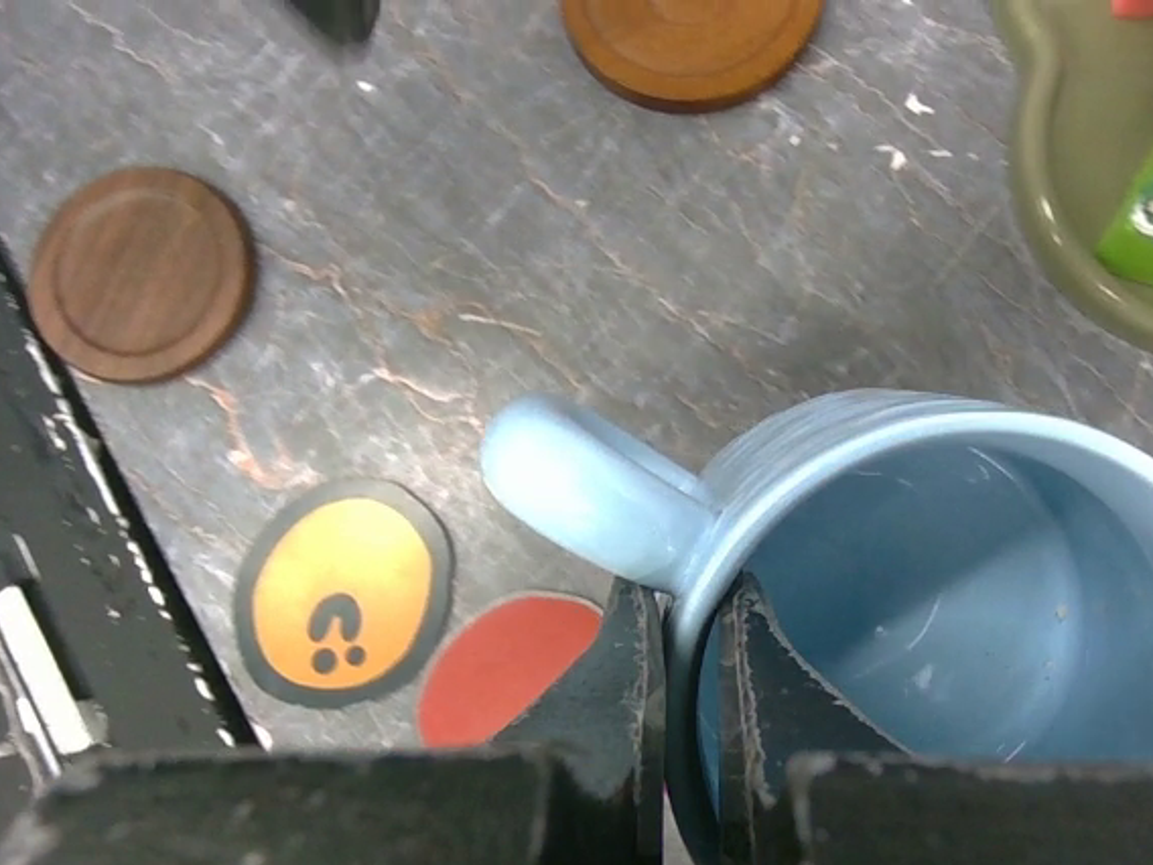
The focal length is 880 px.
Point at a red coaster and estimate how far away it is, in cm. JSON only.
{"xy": [524, 640], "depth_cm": 33.2}
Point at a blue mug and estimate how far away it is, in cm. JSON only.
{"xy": [1013, 587], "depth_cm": 17.9}
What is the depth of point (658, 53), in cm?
35.2
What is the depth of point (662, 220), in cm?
35.2
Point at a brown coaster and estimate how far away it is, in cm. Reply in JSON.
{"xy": [141, 264], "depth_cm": 34.8}
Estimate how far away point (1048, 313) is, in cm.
34.3
